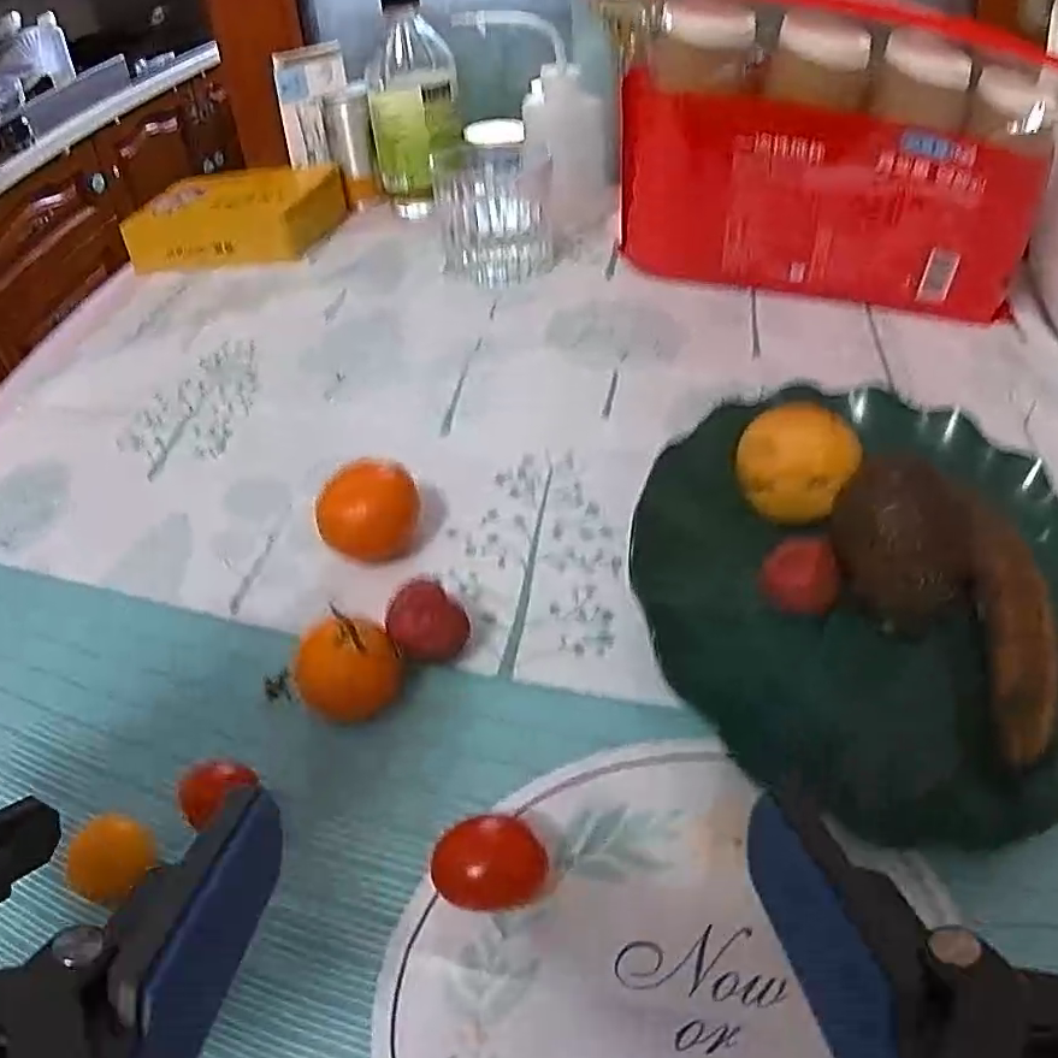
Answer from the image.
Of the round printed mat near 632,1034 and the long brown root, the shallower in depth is the round printed mat.
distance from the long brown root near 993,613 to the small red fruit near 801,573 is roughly 85 millimeters
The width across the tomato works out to 39 millimeters.
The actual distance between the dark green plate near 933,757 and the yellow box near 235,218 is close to 582 millimeters.
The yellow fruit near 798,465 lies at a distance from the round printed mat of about 224 millimeters.
